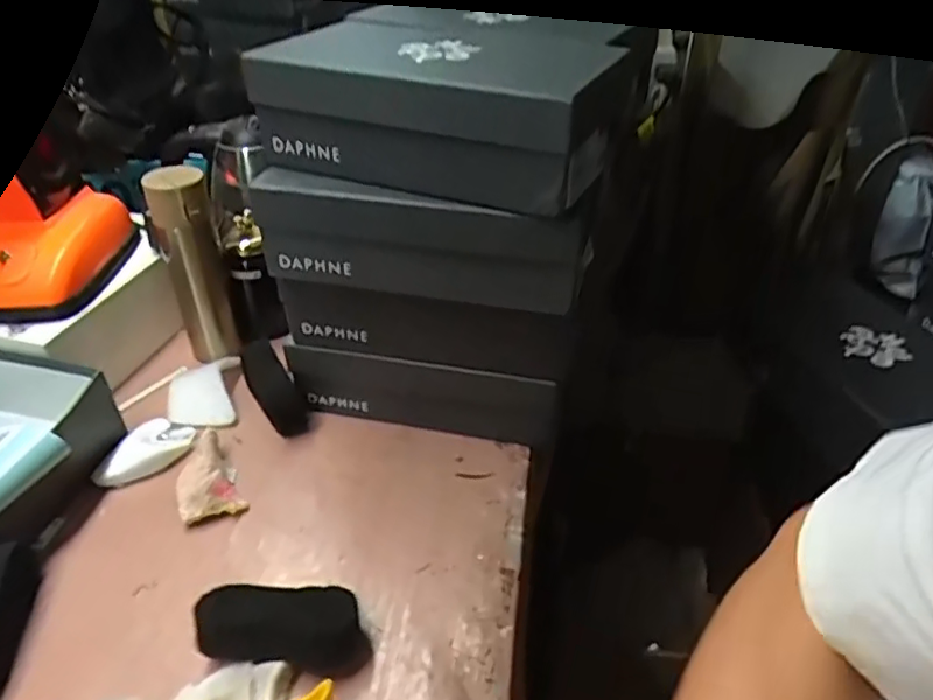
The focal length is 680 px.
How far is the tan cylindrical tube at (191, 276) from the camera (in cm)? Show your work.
Endpoints: (169, 166), (218, 360)
Real size ≈ 23.9 cm
Size in the image = √((218 - 169)² + (360 - 166)²) = 200 px
Distance from the camera = focal length × real size / size in the image = 680 × 23.9 / 200 = 81.3 cm
